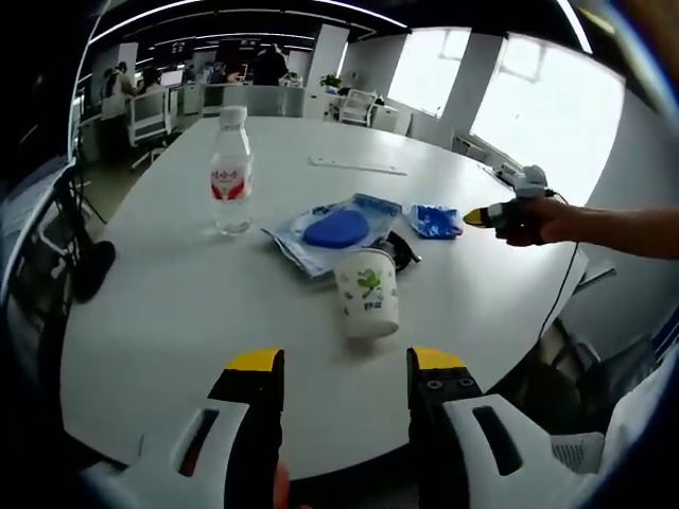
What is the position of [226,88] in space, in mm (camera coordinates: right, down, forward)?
(-582, -796, 746)

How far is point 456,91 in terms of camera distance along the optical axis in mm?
2299

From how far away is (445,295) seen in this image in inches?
11.91

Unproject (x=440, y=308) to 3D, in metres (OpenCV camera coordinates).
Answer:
(0.130, 0.076, 0.284)

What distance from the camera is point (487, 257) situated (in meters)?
0.417

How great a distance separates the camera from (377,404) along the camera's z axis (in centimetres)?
17.6

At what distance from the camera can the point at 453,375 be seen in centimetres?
7.7

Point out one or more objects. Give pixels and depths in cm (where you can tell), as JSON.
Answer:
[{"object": "large blue packet", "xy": [334, 228], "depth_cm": 32.2}, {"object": "clear water bottle", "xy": [231, 170]}, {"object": "paper cup", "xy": [367, 294], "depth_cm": 20.6}, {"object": "small blue packet", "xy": [433, 221], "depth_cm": 43.7}, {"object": "thin white strip", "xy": [355, 165], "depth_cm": 57.7}, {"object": "round white table", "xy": [159, 318], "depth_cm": 17.1}]

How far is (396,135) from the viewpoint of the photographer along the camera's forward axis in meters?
1.124

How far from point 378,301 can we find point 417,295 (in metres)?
0.113

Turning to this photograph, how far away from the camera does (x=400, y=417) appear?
0.168 metres

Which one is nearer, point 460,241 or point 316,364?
point 316,364

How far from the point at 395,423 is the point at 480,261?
354 millimetres

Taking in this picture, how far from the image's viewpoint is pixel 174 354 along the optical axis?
0.501 feet

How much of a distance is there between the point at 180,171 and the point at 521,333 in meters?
0.755

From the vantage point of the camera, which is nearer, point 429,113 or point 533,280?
point 533,280

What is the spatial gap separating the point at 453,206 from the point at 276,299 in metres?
0.526

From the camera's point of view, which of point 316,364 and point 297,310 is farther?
point 297,310
